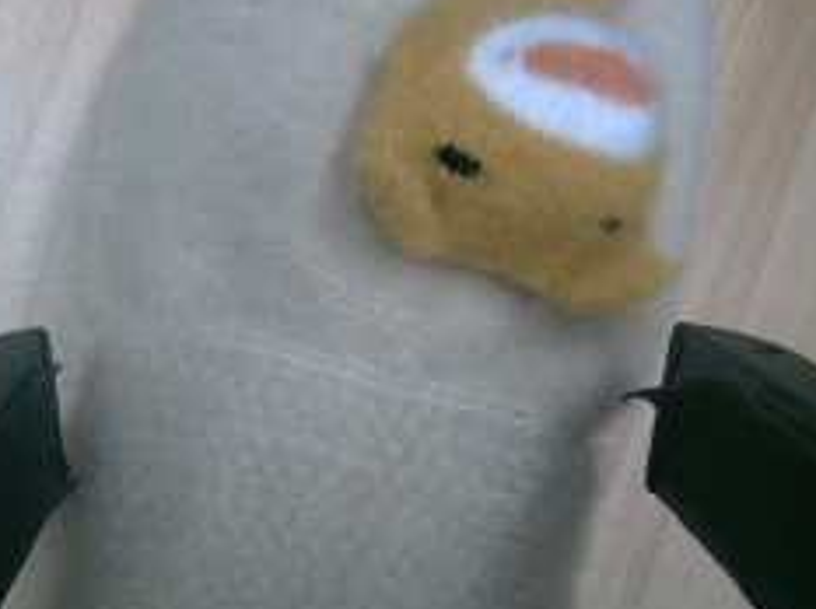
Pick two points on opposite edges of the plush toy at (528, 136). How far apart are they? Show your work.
Real size ≈ 3.5 cm
Edge pixels: (362, 136), (660, 136)
Size in pixels = 660 - 362 = 298 px
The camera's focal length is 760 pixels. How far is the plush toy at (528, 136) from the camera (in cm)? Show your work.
Distance from the camera = focal length · real size / size in pixels = 760 · 3.5 / 298 = 8.9 cm
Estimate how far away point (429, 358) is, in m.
0.084
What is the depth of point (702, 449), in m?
0.085
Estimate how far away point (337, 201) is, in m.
0.086
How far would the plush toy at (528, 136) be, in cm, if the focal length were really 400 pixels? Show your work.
Distance from the camera = focal length · real size / size in pixels = 400 · 3.5 / 298 = 4.7 cm
